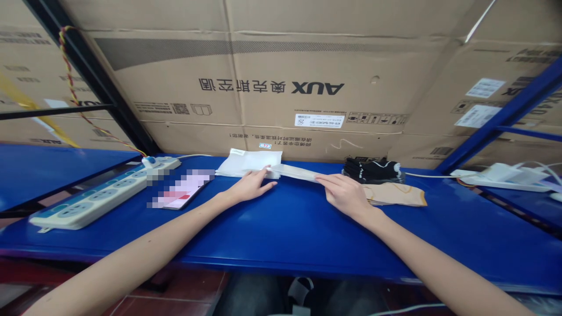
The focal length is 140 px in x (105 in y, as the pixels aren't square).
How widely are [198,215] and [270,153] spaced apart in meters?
0.314

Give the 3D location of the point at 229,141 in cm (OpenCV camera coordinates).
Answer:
(-20.6, -8.0, 51.7)

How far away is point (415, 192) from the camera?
379 mm

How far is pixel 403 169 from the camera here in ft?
1.820

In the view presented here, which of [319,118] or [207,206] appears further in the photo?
[319,118]

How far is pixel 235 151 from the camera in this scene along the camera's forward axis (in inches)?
19.84

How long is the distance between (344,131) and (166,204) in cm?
54.3

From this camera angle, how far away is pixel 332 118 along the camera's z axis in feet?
1.387

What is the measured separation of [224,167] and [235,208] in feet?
0.679

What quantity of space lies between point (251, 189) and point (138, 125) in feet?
1.720

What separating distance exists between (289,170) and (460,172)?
0.626 metres

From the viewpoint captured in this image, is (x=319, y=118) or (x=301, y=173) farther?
(x=319, y=118)

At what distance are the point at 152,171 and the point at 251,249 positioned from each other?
15.72 inches

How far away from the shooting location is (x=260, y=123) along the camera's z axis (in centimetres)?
45.7

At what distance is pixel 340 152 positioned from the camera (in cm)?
52.2

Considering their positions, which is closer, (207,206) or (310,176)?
(207,206)

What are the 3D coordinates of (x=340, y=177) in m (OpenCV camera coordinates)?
(0.115, 0.055, 0.295)

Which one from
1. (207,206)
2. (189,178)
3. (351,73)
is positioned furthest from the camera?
(189,178)

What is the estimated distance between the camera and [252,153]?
1.683 ft

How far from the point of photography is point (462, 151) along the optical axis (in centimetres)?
50.8

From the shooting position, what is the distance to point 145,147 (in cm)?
53.6

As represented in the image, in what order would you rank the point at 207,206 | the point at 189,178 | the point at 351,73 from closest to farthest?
the point at 207,206
the point at 351,73
the point at 189,178

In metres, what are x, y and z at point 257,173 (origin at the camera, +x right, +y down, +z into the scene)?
(-0.076, 0.055, 0.372)
